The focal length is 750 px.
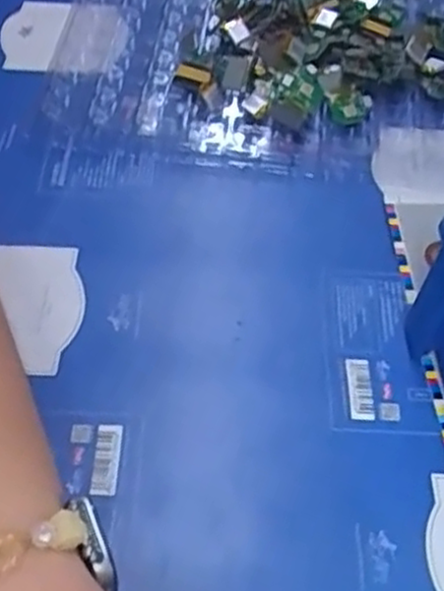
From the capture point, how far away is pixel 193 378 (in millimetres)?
358

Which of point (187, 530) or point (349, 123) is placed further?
point (349, 123)

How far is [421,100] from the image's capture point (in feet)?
1.531

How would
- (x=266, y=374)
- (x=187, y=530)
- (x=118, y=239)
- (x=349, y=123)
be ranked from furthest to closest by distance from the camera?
(x=349, y=123) → (x=118, y=239) → (x=266, y=374) → (x=187, y=530)

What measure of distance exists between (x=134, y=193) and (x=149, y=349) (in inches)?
4.25

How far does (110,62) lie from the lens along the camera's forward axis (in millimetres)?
477

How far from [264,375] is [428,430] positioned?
8.0cm

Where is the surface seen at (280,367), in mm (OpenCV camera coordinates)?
(28, 35, 363)

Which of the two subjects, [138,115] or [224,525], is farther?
[138,115]

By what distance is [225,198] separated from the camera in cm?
42.4

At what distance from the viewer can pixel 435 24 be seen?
1.618 feet

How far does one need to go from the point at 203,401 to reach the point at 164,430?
2.3 centimetres

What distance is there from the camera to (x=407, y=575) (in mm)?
306

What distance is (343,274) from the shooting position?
397 millimetres

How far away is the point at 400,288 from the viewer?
391 mm

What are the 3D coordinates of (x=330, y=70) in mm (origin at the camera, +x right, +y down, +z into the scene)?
(67, -140, 467)

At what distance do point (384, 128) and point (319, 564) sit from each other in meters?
0.267

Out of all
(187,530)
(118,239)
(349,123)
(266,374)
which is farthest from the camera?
(349,123)

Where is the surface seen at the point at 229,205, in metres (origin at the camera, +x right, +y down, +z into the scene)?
(0.004, -0.051, 0.421)

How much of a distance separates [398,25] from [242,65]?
117 mm

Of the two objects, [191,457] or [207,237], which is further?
[207,237]

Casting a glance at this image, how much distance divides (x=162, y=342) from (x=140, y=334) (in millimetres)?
12

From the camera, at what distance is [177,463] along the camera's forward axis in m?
0.334
